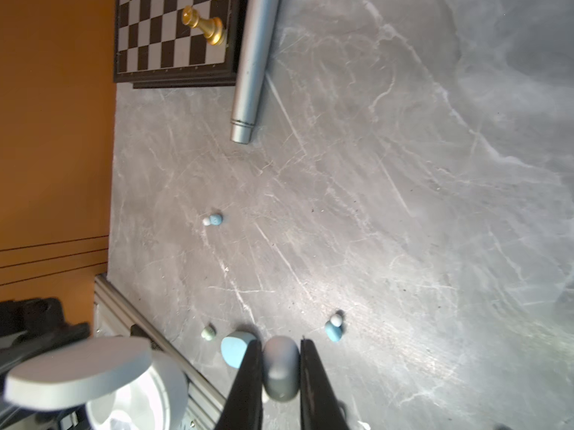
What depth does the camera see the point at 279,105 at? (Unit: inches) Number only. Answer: 12.3
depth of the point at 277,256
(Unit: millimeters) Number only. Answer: 331
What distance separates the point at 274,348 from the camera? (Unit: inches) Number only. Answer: 3.5
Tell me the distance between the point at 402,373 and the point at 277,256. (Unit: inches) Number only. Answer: 7.0
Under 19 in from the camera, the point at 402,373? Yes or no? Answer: yes
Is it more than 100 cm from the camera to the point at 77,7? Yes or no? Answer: no
